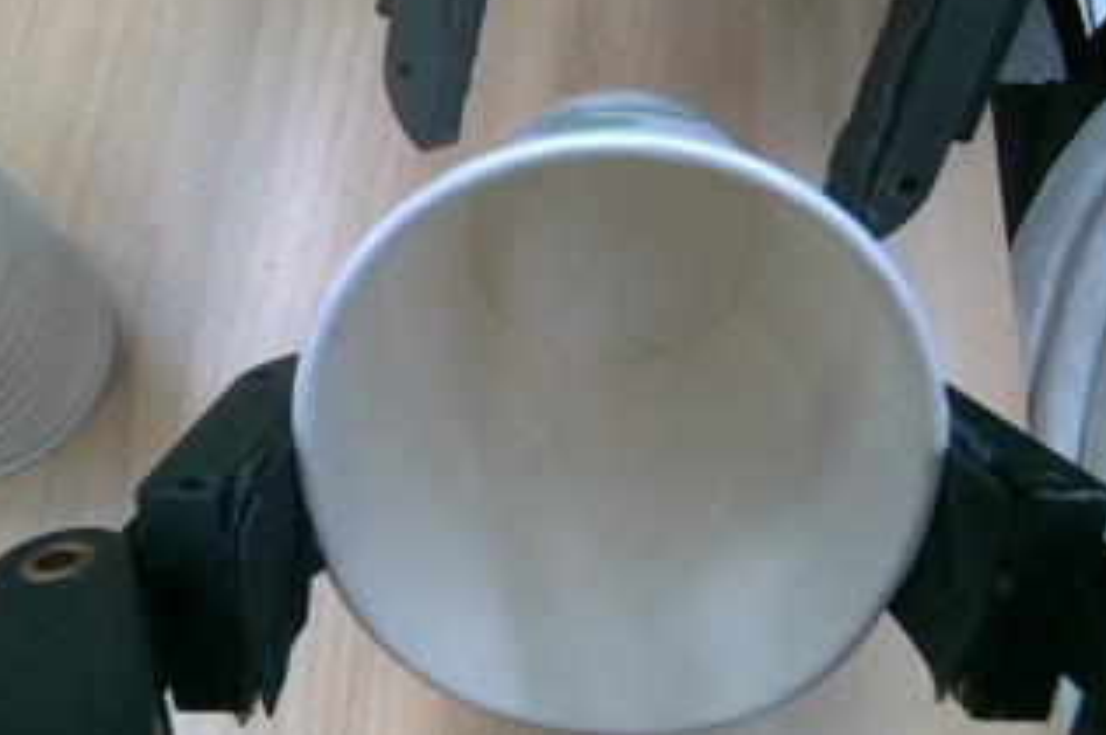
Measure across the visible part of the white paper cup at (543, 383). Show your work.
Physical span ≈ 6.6 cm
Edge pixels: (351, 255), (881, 609)
Apparent span = sqrt((881 - 351)^2 + (609 - 255)^2) = 637 px
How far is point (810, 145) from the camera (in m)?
0.23
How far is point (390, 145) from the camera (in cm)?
21.9
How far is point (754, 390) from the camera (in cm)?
10.6
